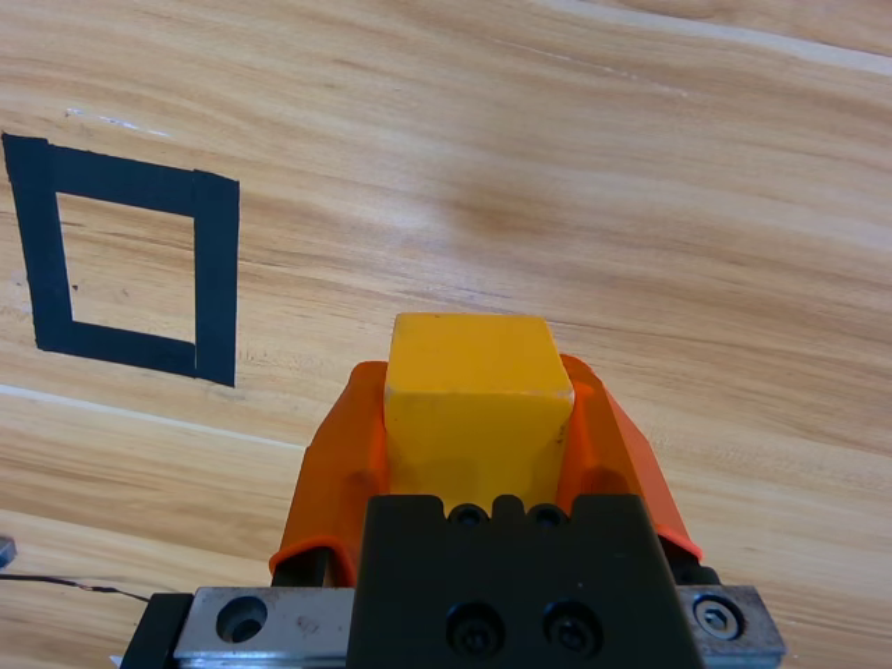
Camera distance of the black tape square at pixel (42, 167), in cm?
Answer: 23.3 cm
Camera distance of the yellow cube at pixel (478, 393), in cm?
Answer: 11.6 cm
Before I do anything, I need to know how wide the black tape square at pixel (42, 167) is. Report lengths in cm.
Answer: 10.2 cm
